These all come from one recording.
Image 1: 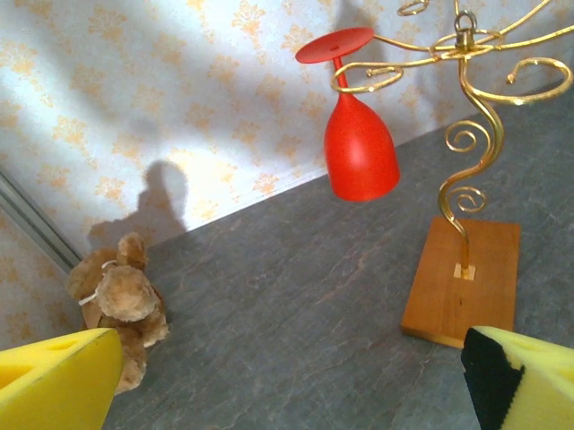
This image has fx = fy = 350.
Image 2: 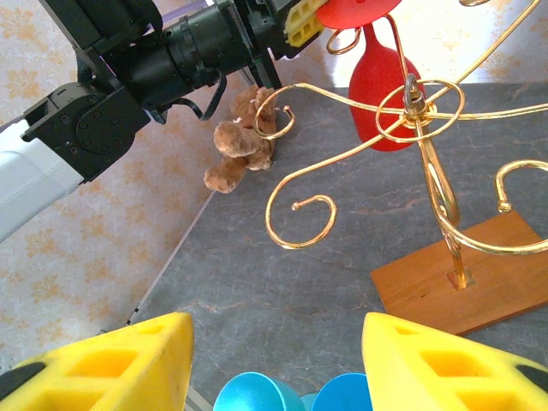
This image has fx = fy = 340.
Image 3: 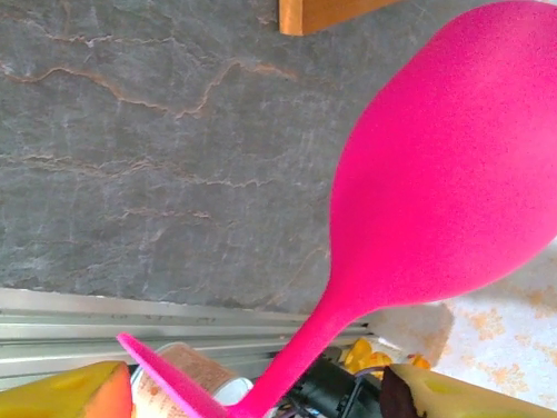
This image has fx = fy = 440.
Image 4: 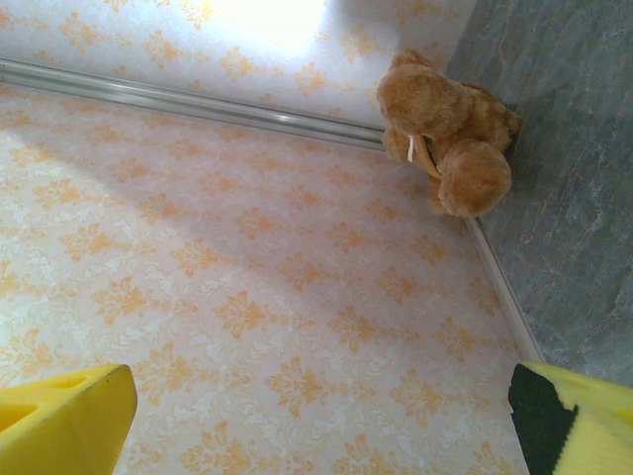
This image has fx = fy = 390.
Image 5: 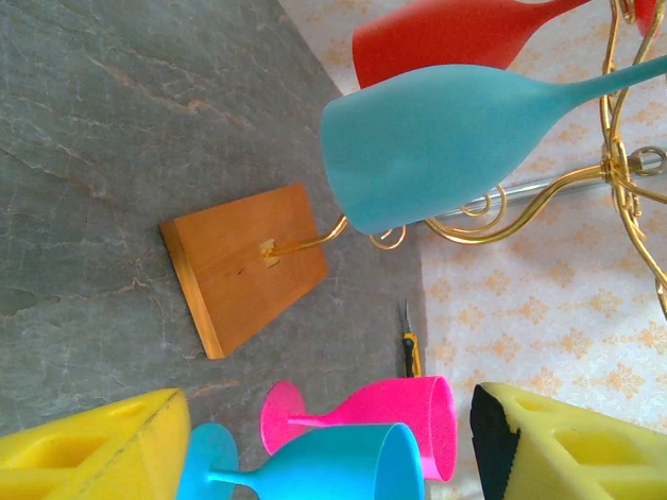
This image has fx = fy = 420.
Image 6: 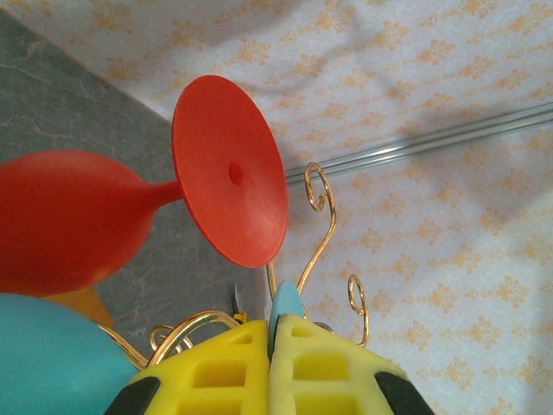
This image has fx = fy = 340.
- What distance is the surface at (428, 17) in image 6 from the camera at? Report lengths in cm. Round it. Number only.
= 46
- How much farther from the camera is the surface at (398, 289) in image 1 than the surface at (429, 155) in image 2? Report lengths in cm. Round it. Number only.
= 26
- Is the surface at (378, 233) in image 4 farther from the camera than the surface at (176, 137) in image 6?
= yes
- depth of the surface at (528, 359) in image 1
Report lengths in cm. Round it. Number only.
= 7
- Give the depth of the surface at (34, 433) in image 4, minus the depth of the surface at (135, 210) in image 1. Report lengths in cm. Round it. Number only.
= -65
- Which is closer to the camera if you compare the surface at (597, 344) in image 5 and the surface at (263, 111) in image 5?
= surface at (263, 111) in image 5
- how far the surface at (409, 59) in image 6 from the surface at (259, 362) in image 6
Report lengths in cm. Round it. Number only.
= 59
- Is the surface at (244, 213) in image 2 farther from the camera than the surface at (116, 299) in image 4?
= yes
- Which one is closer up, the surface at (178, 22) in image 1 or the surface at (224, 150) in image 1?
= surface at (178, 22) in image 1
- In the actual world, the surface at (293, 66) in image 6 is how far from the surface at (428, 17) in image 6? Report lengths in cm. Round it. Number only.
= 20
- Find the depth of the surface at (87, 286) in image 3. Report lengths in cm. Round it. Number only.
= 24
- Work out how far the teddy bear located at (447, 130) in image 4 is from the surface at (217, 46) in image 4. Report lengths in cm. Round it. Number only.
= 41
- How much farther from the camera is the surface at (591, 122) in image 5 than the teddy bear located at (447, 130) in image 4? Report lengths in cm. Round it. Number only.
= 36
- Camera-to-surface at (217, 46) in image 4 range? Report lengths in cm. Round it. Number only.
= 62
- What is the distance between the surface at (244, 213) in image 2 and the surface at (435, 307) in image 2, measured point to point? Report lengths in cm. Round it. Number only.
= 42
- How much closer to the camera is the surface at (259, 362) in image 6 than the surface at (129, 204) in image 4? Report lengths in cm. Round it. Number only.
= 43
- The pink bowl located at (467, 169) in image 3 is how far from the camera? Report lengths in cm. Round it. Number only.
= 13
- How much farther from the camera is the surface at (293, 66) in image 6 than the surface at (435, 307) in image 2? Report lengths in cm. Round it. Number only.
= 11
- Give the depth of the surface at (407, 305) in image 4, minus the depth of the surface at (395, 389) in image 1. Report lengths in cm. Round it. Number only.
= 6
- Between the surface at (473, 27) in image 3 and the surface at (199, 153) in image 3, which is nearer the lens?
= surface at (473, 27) in image 3
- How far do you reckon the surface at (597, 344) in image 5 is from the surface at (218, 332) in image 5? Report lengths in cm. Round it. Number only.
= 73
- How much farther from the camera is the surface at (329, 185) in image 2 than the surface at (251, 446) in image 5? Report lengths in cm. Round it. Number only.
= 28
